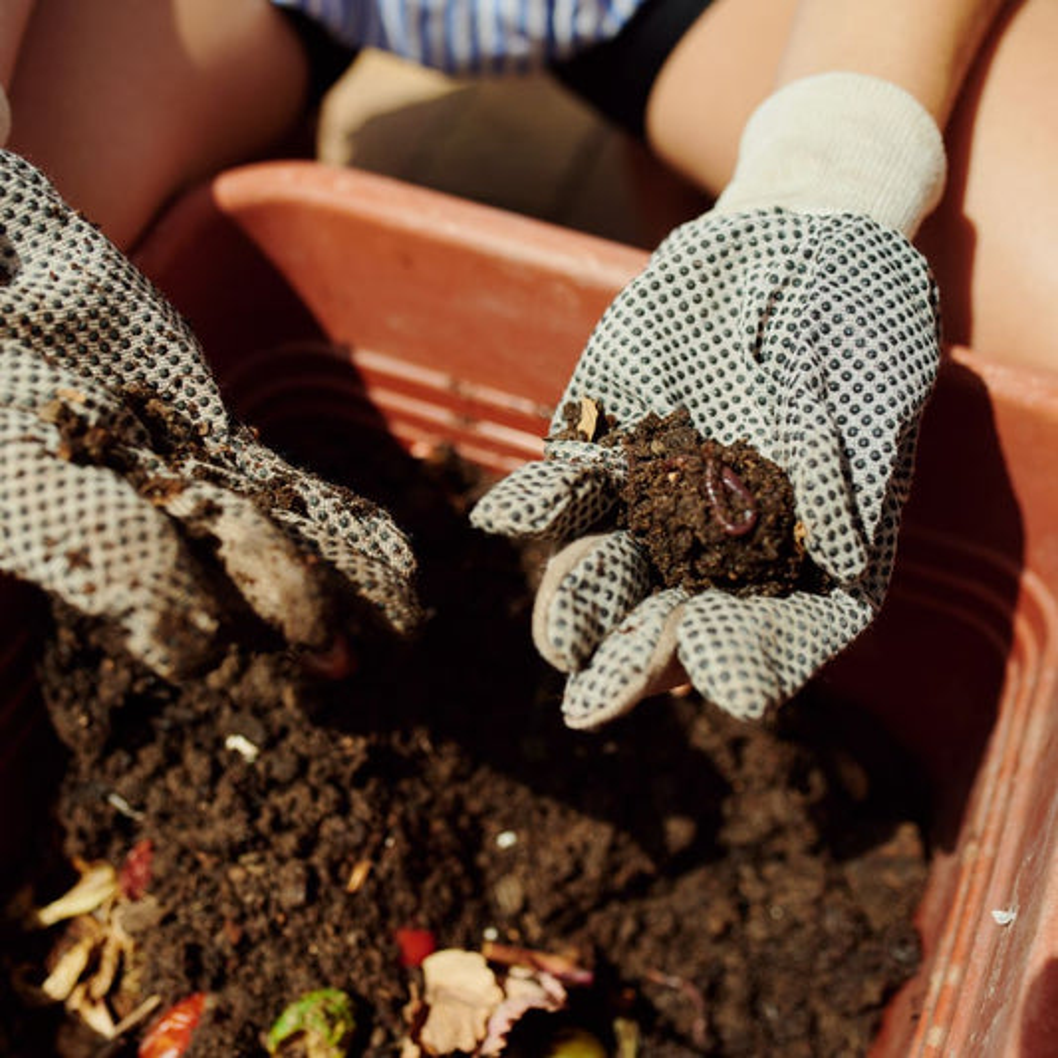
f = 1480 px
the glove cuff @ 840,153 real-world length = 2.8 inches.
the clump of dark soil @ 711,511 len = 2.7 inches.
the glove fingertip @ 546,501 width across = 0.9 inches.
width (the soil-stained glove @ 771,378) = 4.3 inches.
